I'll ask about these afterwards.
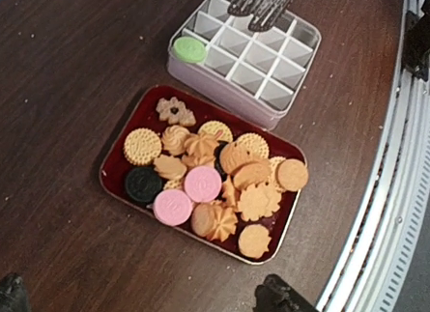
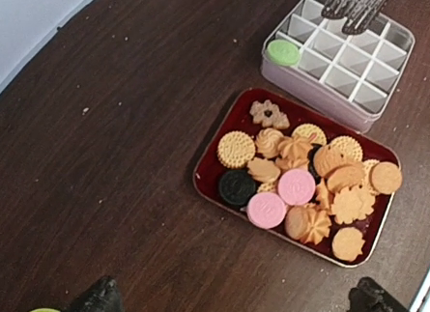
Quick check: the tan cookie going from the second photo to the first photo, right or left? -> left
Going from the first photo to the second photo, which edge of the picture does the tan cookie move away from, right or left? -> left
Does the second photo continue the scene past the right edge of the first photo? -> no
